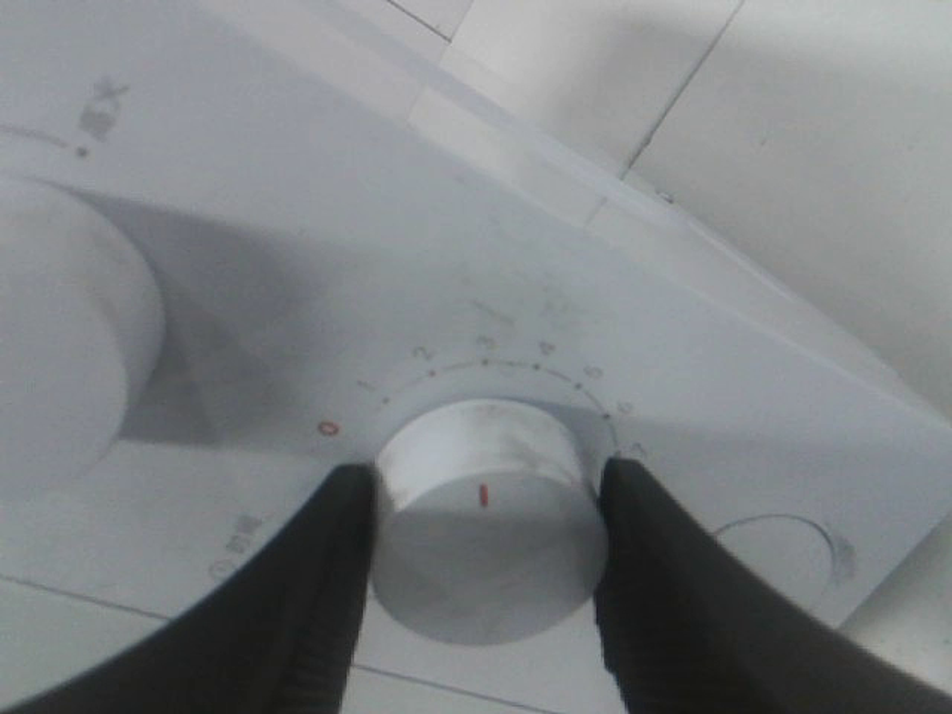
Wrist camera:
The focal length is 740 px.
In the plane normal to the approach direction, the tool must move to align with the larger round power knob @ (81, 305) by 0.045 m left and 0.044 m up.
